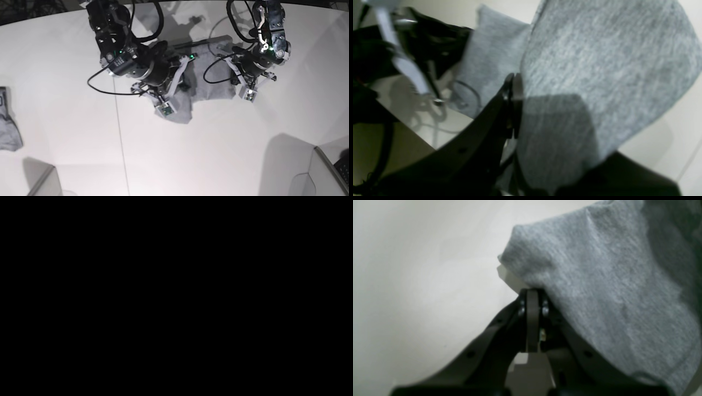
Operator: Pick the farther one: pixel <434, 117> or pixel <495, 51>.
Robot: Pixel <434, 117> sits farther back.
Operator: Between pixel <495, 51> and pixel <700, 115>, what's the distance?
Robot: Estimated: 275 millimeters.
Operator: What's the as-the-crow-flies distance from pixel <512, 41> to pixel <489, 89>?
Robot: Around 82 millimeters.
Operator: Please tell me the depth of pixel <700, 115> as seen from the camera.
Robot: Close to 170 millimeters.
Operator: Could you work out the distance between pixel <432, 116> and pixel <434, 117>?
Robot: Around 3 millimeters.
